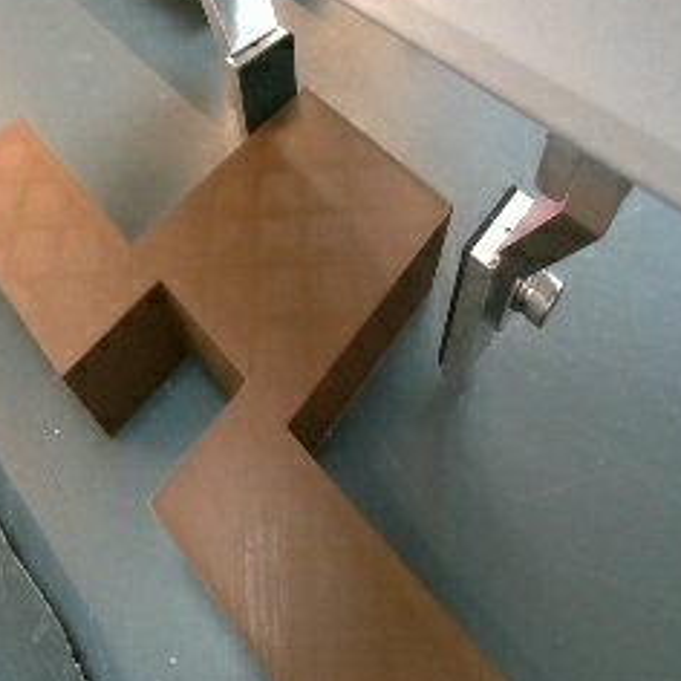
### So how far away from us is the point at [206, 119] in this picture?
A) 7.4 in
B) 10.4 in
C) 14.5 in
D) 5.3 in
A

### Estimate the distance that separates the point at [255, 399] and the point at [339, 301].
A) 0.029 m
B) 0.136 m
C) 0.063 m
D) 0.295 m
A

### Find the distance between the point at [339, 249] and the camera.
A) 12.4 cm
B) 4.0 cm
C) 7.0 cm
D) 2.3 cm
A

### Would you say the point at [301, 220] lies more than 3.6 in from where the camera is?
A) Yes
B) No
A

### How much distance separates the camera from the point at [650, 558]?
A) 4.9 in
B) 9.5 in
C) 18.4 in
A

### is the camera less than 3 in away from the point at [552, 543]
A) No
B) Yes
A

